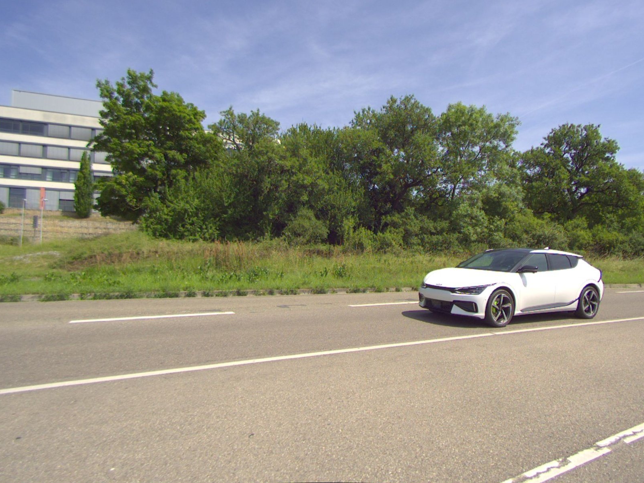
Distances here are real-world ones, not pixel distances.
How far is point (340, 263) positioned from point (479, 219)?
14.9m

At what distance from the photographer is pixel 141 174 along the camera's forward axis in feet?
91.1

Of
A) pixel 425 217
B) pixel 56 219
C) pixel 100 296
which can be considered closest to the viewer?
pixel 100 296

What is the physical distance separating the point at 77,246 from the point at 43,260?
5.84 ft

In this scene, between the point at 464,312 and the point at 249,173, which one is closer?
the point at 464,312

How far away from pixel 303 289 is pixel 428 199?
69.7 feet

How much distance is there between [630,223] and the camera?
33286 millimetres

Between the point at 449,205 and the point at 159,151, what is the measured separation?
20.1m

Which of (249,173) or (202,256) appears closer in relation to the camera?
(202,256)

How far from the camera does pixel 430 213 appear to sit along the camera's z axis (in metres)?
28.4

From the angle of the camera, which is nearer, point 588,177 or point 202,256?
point 202,256

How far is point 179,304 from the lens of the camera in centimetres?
959

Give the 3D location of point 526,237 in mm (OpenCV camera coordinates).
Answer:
(14093, -275, 27001)

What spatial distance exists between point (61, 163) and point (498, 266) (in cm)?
8724

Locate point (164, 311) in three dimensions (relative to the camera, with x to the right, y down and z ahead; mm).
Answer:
(-3385, 1444, 8554)

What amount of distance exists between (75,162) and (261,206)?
220 feet

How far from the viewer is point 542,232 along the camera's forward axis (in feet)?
87.9

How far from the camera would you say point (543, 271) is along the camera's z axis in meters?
8.50

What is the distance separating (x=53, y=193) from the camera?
7553cm

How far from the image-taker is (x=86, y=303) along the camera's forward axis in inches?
374

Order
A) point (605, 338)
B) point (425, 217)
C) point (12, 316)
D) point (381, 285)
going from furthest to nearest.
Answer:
point (425, 217) > point (381, 285) > point (12, 316) > point (605, 338)

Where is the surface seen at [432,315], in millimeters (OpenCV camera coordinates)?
(2383, 1549, 8518)

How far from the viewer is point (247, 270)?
1310cm
